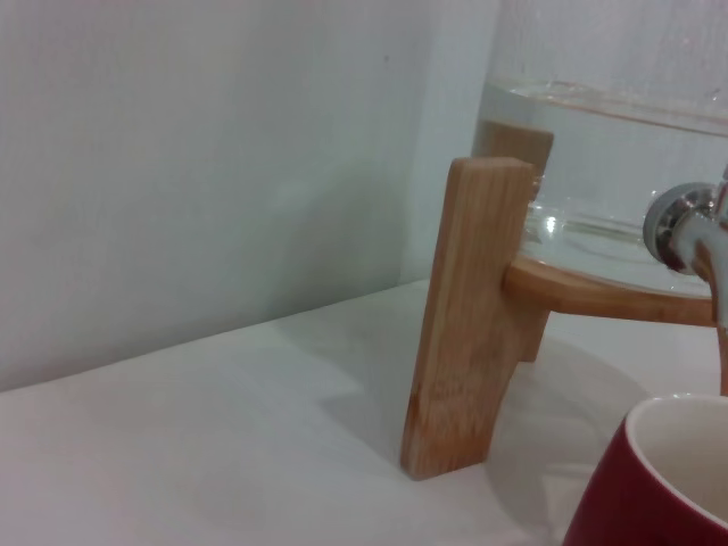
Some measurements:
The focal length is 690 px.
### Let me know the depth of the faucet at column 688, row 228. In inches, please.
about 9.4 in

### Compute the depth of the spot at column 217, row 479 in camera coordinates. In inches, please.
about 11.3 in

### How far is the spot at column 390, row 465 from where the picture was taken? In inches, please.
about 12.2 in

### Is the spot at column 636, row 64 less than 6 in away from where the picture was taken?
no

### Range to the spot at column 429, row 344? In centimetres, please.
about 27.9 cm

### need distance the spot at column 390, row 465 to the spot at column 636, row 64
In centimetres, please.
about 19.8 cm

